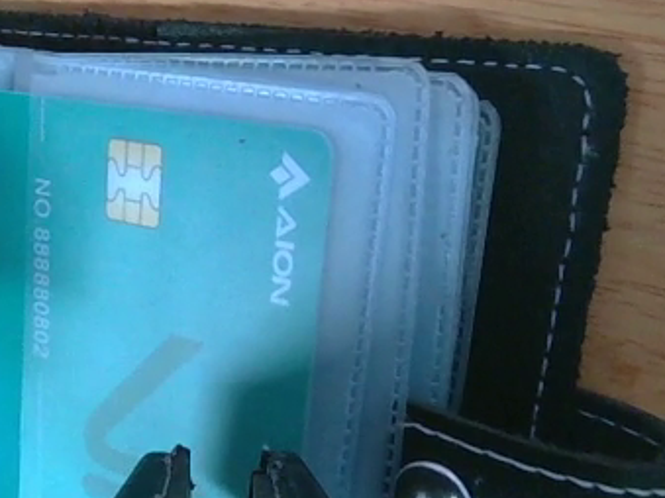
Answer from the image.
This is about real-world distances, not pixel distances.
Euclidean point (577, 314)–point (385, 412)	2.5 cm
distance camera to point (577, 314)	9.5 cm
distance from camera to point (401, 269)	9.2 cm
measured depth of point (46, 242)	10.5 cm
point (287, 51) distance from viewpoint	9.7 cm
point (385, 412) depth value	9.5 cm
